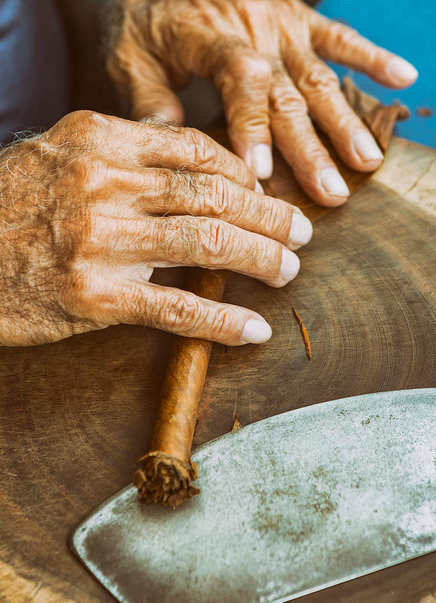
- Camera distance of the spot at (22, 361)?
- around 12.0 inches
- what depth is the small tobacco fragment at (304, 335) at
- around 11.8 inches
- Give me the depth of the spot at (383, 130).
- around 15.2 inches
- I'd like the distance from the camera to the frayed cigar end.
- around 9.7 inches
